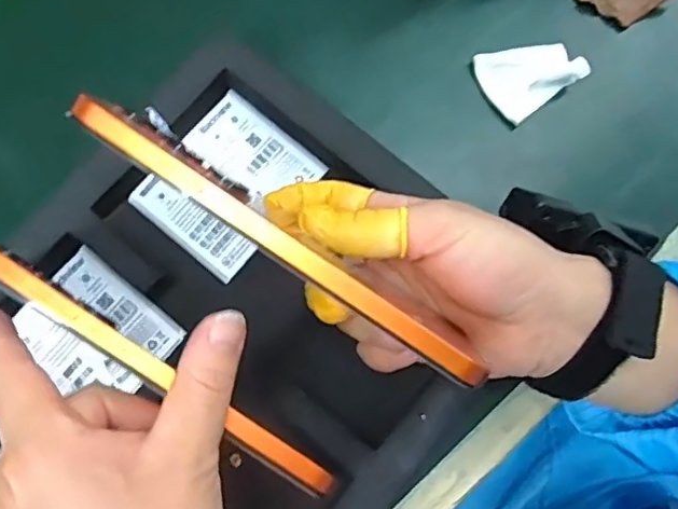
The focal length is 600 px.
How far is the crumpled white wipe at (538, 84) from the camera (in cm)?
35.0
